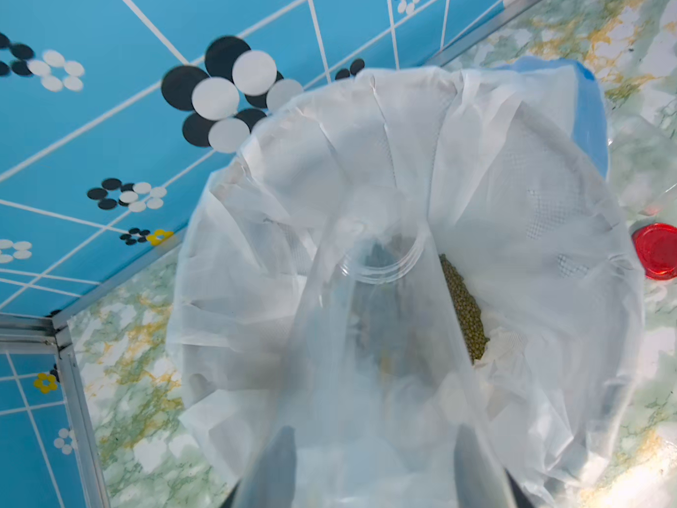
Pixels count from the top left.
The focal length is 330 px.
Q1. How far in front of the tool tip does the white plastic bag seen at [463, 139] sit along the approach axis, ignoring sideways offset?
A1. Roughly 165 millimetres ahead of the tips.

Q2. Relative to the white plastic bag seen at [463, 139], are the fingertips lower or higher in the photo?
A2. In the photo, the fingertips appear lower than the white plastic bag seen at [463, 139].

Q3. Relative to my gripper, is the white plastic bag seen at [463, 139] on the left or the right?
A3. Pretty sure it's right.

